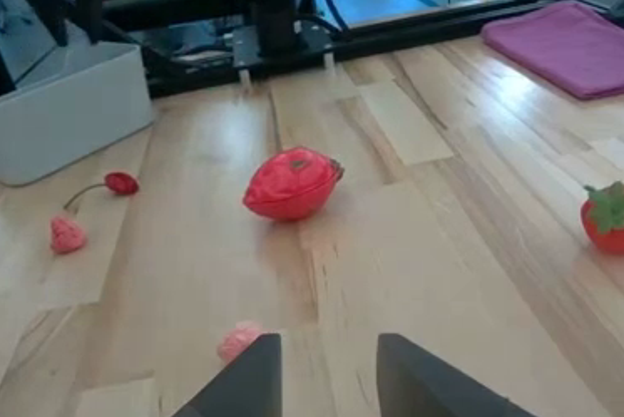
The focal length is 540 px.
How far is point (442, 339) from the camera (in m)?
0.280
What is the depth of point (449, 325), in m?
0.287
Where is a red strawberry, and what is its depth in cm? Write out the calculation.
Position in the image: (621, 210)
Opposite edges: (621, 183), (621, 253)
Size in the image = 253 − 183 = 70 px
True size ≈ 3.9 cm
Depth = focal length × true size / size in the image = 540 × 3.9 / 70 = 30.1 cm
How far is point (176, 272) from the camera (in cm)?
37.2
